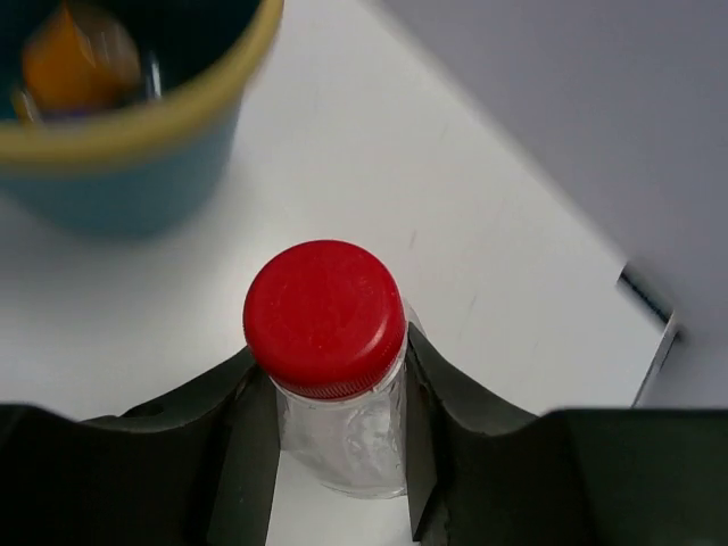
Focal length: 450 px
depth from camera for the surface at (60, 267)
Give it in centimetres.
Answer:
around 42.2 cm
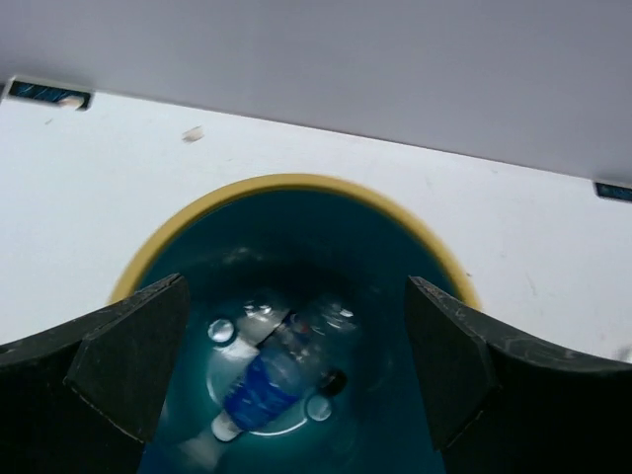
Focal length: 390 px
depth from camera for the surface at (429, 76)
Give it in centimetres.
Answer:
around 51.7 cm
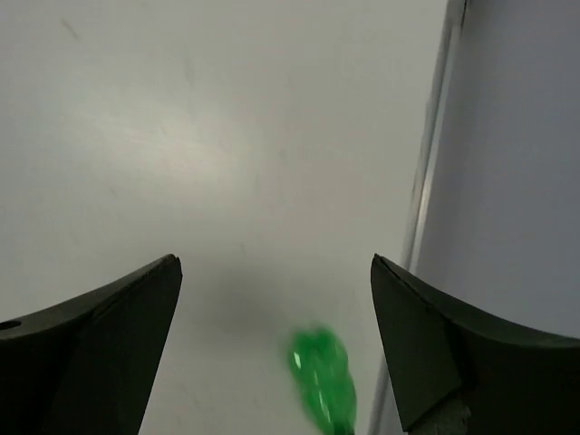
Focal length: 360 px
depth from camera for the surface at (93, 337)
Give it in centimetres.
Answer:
around 8.5 cm
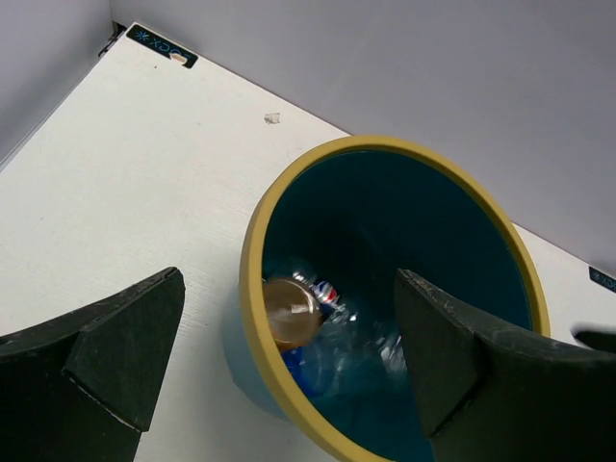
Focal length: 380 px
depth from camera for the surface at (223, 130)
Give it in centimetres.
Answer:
around 59.3 cm
